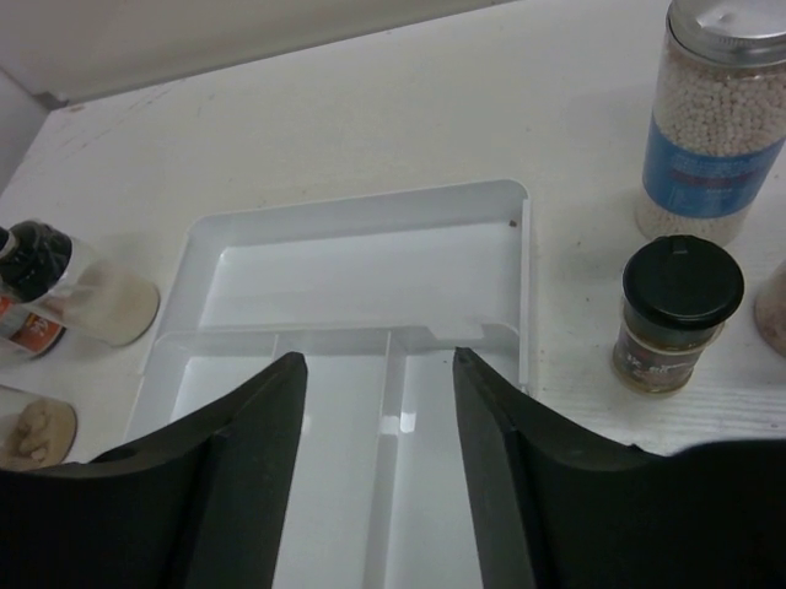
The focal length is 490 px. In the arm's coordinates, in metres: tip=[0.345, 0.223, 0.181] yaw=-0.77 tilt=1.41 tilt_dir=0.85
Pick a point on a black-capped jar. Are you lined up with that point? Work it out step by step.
Black-capped jar: at (683, 285)
Where the gripper would land if lowered straight down: (482, 461)
Error right in the picture ≈ 0.102 m
Error up in the picture ≈ 0.035 m
Picture right, in the arm's axes = (cos(yaw), sin(yaw)) = (cos(-0.77), sin(-0.77)) = (0.718, -0.696)
Picture up, in the arm's axes = (-sin(yaw), cos(yaw)) = (0.696, 0.718)
Move = error right × picture right + error up × picture up = 0.102 × (0.718, -0.696) + 0.035 × (0.696, 0.718) = (0.098, -0.046) m
Goal = tip + move = (0.345, 0.223) + (0.098, -0.046) = (0.443, 0.177) m
Length of the move = √(0.098² + (-0.046)²) = 0.108 m
Lined up (within 0.02 m)? 0.108 ≥ 0.02, so no
